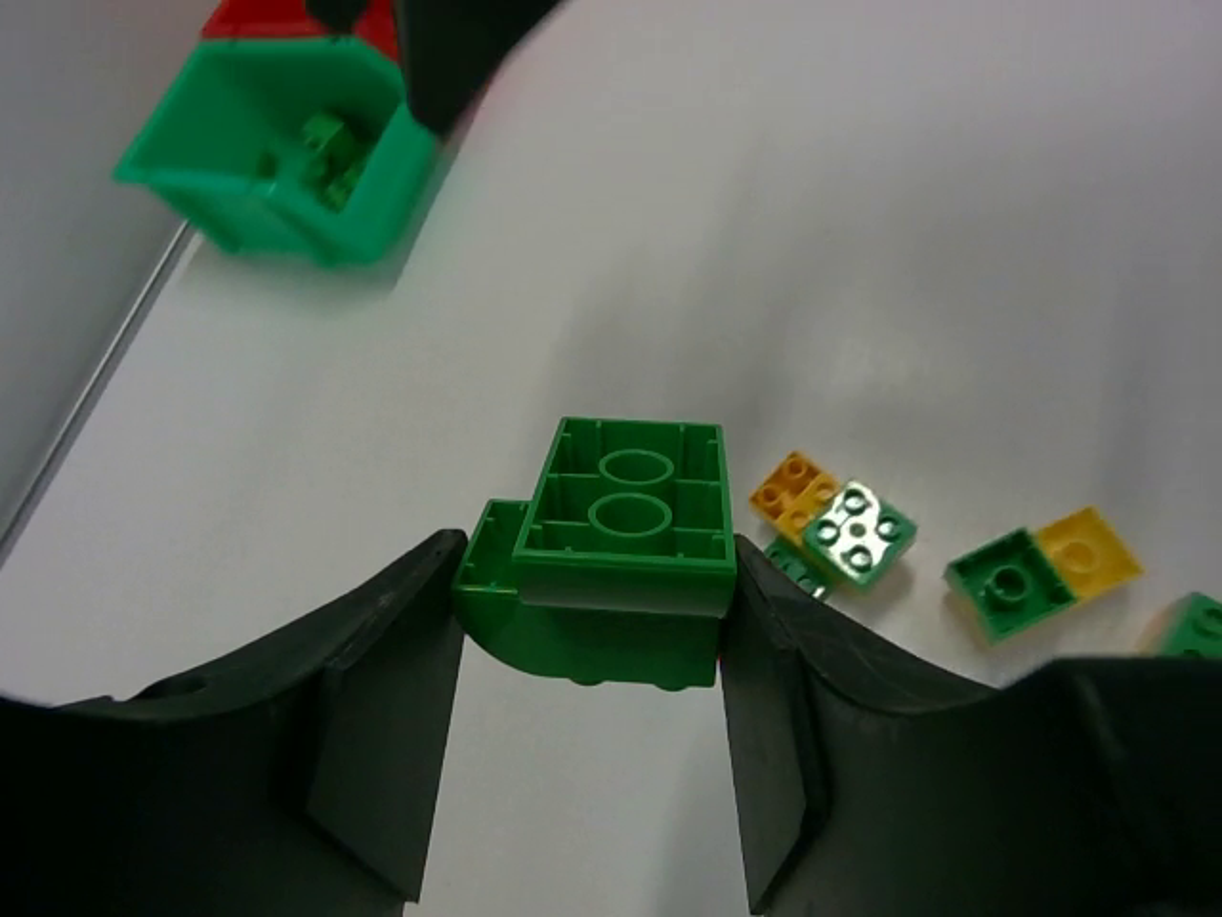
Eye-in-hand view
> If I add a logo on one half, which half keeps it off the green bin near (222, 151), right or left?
right
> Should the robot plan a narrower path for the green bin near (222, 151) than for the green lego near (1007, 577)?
no
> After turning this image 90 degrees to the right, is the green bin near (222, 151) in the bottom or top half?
top
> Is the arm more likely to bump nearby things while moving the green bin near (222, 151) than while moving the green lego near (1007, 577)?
yes
